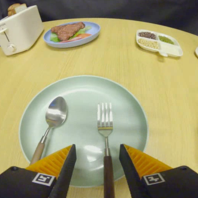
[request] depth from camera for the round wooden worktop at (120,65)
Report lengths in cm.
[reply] It's about 29.1 cm away.
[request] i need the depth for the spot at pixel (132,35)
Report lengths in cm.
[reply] Maybe 39.2 cm.
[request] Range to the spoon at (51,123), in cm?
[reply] Approximately 19.0 cm.
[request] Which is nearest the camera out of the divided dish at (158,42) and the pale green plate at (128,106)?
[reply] The pale green plate is closer to the camera.
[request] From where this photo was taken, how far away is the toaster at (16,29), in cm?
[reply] The depth is 23.2 cm.
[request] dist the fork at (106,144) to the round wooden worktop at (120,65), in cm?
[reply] That's roughly 21.5 cm.
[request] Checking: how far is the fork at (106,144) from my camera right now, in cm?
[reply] 17.4 cm.
